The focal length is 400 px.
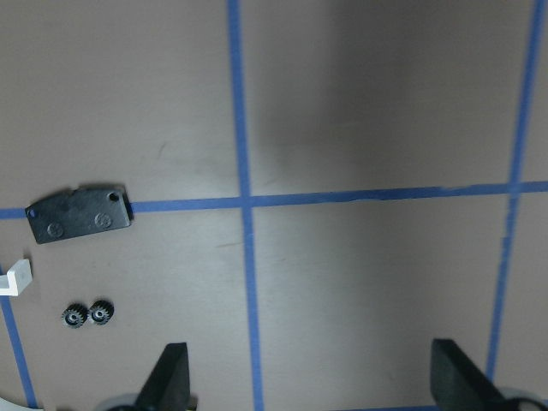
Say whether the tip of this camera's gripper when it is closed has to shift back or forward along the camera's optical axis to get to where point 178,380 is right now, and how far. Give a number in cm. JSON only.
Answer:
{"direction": "back", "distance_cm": 2.8}

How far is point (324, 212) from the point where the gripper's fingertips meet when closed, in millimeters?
233

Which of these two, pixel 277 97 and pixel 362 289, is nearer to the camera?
pixel 277 97

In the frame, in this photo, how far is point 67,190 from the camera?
0.382 meters

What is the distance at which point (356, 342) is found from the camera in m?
0.420

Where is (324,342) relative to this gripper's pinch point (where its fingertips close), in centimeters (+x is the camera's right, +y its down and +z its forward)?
(3.8, 8.7, 26.1)

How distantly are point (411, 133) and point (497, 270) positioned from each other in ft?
0.547

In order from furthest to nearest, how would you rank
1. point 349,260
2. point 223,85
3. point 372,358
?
point 372,358 → point 349,260 → point 223,85

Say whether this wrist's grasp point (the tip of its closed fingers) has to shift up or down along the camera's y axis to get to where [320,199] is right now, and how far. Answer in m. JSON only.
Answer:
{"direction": "up", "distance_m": 0.065}

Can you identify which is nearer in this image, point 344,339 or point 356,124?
point 356,124

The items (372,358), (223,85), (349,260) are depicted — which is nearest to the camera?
(223,85)

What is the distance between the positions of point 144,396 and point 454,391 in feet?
0.312

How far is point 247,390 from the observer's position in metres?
0.436

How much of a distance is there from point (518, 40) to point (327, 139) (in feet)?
0.602

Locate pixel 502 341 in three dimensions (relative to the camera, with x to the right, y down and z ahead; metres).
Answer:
(0.239, 0.142, 0.418)

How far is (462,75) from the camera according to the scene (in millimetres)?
351

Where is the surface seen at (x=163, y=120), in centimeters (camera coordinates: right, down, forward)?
(-10.4, -8.0, 36.5)

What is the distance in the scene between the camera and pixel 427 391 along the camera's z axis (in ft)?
1.425

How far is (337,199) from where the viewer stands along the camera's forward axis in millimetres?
381

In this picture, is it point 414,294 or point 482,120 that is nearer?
point 482,120

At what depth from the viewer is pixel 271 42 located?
34.6 cm

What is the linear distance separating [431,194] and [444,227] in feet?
0.119

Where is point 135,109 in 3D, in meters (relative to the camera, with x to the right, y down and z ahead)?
(-0.128, -0.089, 0.362)

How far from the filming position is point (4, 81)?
35.6 cm

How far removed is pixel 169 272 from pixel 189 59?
0.206 metres

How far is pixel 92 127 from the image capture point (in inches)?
14.42

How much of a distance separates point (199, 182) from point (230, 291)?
0.117m
